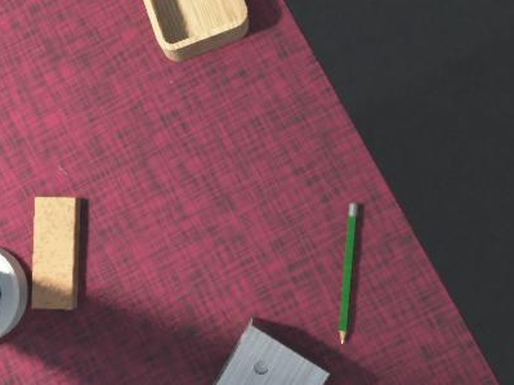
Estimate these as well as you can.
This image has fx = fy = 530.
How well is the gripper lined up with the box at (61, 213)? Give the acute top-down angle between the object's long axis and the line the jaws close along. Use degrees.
90
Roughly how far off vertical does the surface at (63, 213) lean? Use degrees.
90
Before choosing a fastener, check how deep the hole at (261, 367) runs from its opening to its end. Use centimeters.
0.6
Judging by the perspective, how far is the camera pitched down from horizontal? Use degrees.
86
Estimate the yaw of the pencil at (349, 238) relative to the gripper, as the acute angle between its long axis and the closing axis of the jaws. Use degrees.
85
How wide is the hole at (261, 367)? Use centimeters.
1.1
